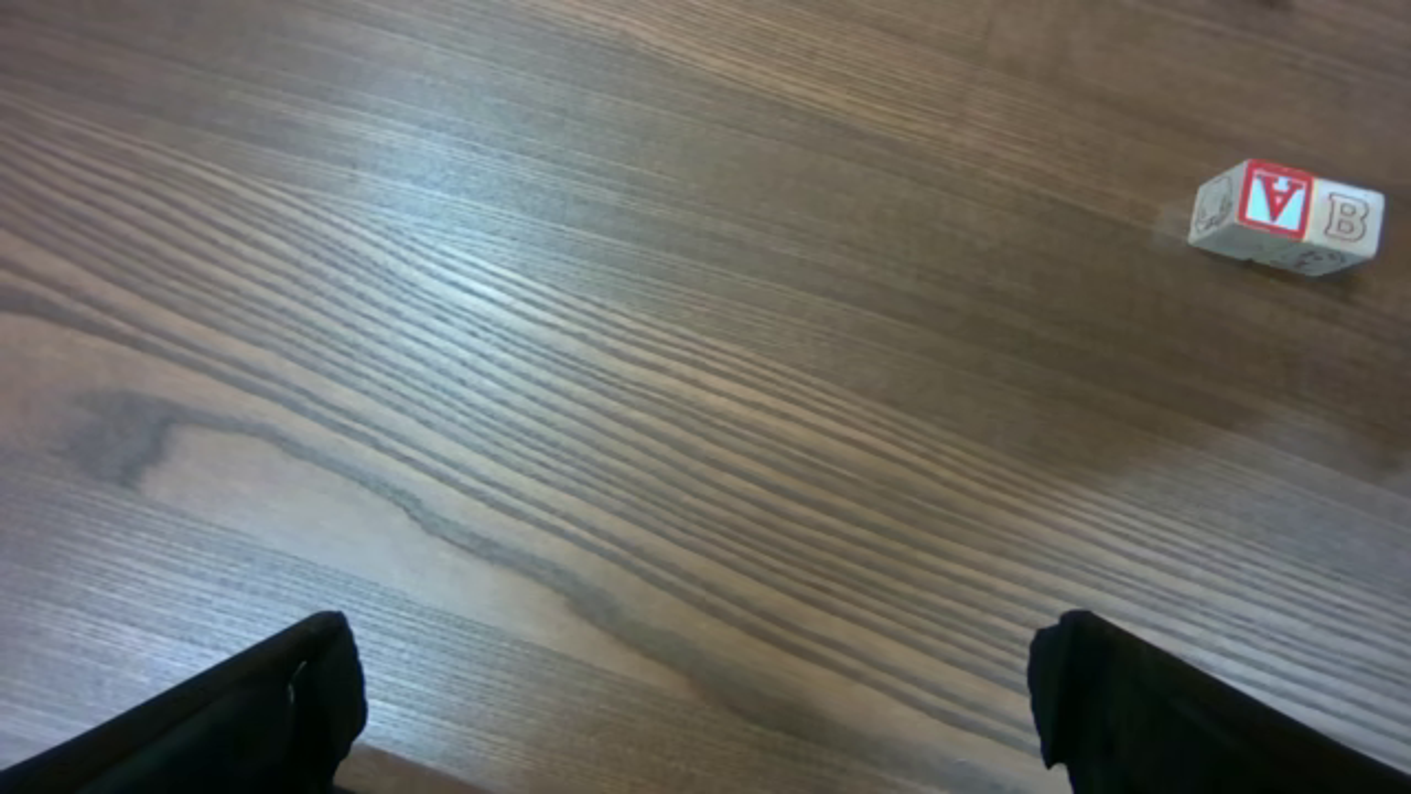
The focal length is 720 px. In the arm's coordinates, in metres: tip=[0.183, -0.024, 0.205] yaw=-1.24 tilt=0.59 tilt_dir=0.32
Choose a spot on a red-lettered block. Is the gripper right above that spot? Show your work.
Red-lettered block: at (1295, 221)
Where the gripper would land: (700, 542)
Error right in the image: about 0.250 m
Error up in the image: about 0.139 m
Image right, in the arm's axes = (cos(yaw), sin(yaw)) = (cos(-1.24), sin(-1.24)) = (0.325, -0.946)
Image up, in the arm's axes = (-sin(yaw), cos(yaw)) = (0.946, 0.325)
Move = error right * image right + error up * image up = 0.250 * (0.325, -0.946) + 0.139 * (0.946, 0.325) = (0.213, -0.191) m
Goal = tip + move = (0.183, -0.024) + (0.213, -0.191) = (0.396, -0.215) m
Length of the move = sqrt(0.213^2 + (-0.191)^2) = 0.286 m
Lined up (within 0.02 m)? 0.286 >= 0.02, so no
